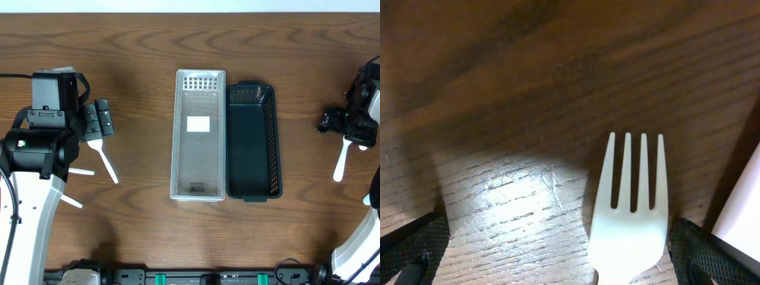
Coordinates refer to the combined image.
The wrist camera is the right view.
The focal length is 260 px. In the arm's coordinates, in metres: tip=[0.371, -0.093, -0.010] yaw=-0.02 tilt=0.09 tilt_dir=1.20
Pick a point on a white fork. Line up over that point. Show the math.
White fork: pixel (629, 236)
Spot straight below the gripper: (556, 230)
Error right in the image ≈ 0.025 m
Error up in the image ≈ 0.002 m
Image right, in the arm's axes = (cos(yaw), sin(yaw)) = (cos(-0.02), sin(-0.02)) = (1.000, -0.020)
Image up, in the arm's axes = (-sin(yaw), cos(yaw)) = (0.020, 1.000)
Move = error right × image right + error up × image up = 0.025 × (1.000, -0.020) + 0.002 × (0.020, 1.000) = (0.025, 0.002) m
Target = tip + move = (0.371, -0.093) + (0.025, 0.002) = (0.396, -0.091) m
Distance to move = √(0.025² + 0.002²) = 0.025 m
Lined up to begin with (within 0.02 m)? 0.025 ≥ 0.02, so no
